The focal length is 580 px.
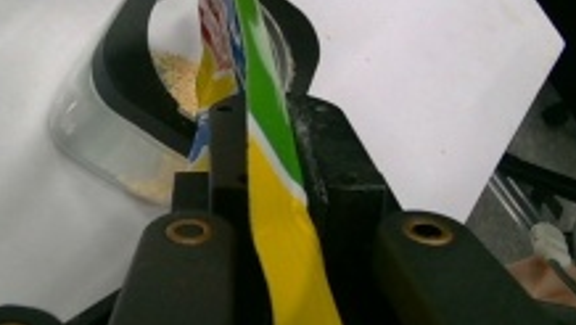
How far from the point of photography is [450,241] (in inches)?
3.00

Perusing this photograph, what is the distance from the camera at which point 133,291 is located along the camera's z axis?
64 mm

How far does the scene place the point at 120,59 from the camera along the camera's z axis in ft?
0.584

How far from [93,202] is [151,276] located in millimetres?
189

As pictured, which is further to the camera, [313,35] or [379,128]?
[379,128]

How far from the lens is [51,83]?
24.1 cm

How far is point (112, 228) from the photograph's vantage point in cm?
24.5

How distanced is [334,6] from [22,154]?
207 mm

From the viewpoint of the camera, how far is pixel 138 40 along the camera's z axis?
182 millimetres

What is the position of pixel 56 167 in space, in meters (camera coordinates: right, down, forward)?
(-0.099, 0.002, 0.236)

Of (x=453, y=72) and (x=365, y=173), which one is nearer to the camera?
(x=365, y=173)

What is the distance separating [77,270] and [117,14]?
112 millimetres

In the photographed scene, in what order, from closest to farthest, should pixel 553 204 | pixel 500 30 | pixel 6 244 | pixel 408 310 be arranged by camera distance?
pixel 408 310 → pixel 6 244 → pixel 500 30 → pixel 553 204

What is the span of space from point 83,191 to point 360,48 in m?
0.194

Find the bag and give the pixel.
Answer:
[276,215]

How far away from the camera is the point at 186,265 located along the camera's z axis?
6.9cm

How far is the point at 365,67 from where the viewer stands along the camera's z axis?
1.171 feet

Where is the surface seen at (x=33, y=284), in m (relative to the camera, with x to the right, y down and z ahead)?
(-0.102, 0.049, 0.221)
